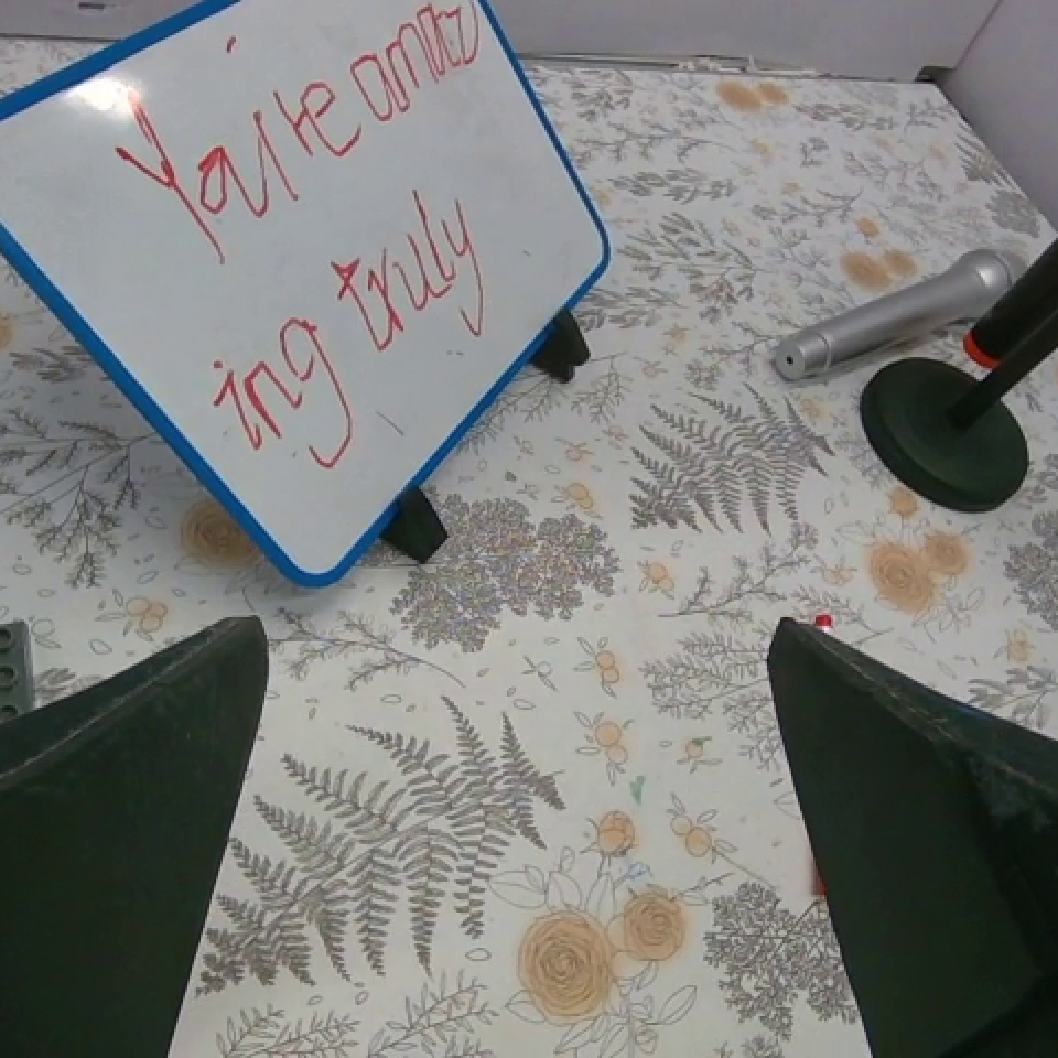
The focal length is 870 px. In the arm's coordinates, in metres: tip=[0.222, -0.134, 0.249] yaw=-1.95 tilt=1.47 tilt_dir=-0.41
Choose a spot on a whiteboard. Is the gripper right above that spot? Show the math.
Whiteboard: pixel (307, 219)
Spot straight below the gripper: (352, 898)
Offset right in the image ≈ -0.065 m
Offset up in the image ≈ 0.254 m
Image right, in the arm's axes = (cos(yaw), sin(yaw)) = (cos(-1.95), sin(-1.95)) = (-0.370, -0.929)
Image up, in the arm's axes = (-sin(yaw), cos(yaw)) = (0.929, -0.370)
Move = offset right × image right + offset up × image up = -0.065 × (-0.370, -0.929) + 0.254 × (0.929, -0.370) = (0.260, -0.034) m
Target = tip + move = (0.222, -0.134) + (0.260, -0.034) = (0.482, -0.168) m
Length of the move = √(0.260² + (-0.034)²) = 0.262 m
Lined up (within 0.02 m)? 0.262 ≥ 0.02, so no
